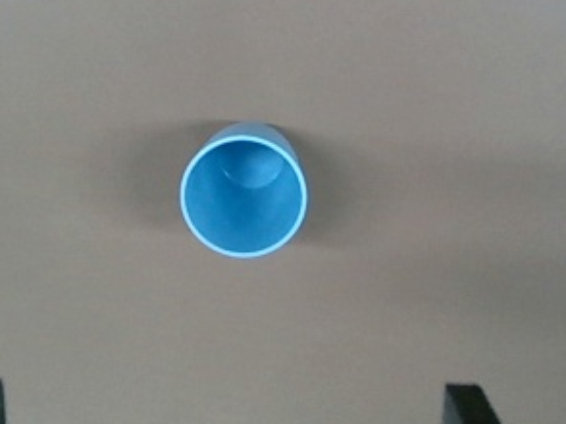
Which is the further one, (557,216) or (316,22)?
(557,216)

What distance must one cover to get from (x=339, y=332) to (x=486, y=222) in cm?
14.4

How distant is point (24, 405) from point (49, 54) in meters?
0.293

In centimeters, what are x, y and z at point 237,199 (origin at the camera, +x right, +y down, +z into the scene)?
(-3.3, -1.0, 54.7)

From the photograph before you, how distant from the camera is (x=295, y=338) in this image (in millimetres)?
609

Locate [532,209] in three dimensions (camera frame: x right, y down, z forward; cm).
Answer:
(19.0, -0.3, 57.1)

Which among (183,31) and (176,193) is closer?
(183,31)

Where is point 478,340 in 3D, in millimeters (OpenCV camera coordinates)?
(156, 101, 608)

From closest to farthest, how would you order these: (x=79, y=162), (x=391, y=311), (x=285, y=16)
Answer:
(x=285, y=16) < (x=79, y=162) < (x=391, y=311)

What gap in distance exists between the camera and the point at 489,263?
586 mm

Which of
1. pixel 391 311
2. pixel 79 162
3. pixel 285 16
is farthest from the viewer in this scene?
pixel 391 311

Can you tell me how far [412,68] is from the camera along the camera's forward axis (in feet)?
1.759

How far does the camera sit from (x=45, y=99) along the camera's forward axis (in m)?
0.546

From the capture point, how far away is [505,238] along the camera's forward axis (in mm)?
579

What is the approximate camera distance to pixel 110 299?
1.967 ft

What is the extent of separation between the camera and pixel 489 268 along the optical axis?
0.588 metres

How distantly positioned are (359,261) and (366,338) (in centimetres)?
6.6

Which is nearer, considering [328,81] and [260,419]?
[328,81]

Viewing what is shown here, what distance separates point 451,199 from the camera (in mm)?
569

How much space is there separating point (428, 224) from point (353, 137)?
0.090m

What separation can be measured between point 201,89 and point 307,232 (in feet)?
0.446

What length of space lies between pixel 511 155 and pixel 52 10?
1.161ft

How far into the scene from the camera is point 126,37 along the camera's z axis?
0.531 m
